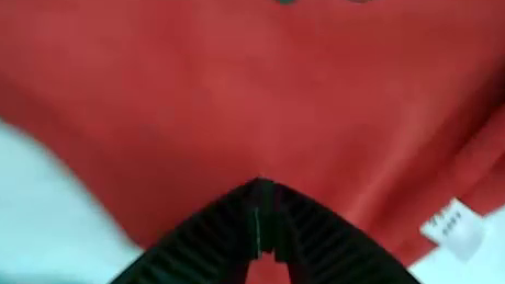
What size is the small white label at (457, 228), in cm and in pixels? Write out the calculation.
Real span ≈ 1.6 cm
Opposite edges: (443, 248), (471, 209)
Span in the image = √((471 − 443)² + (248 − 209)²) = 48 px
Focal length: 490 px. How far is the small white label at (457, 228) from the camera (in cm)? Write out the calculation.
Depth = focal length × real span ÷ span in the image = 490 × 1.6 ÷ 48 = 16.3 cm
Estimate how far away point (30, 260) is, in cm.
15.5
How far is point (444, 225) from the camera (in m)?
0.152
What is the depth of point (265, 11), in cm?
12.7
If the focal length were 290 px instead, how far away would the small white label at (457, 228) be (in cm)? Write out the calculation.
Depth = focal length × real span ÷ span in the image = 290 × 1.6 ÷ 48 = 9.7 cm
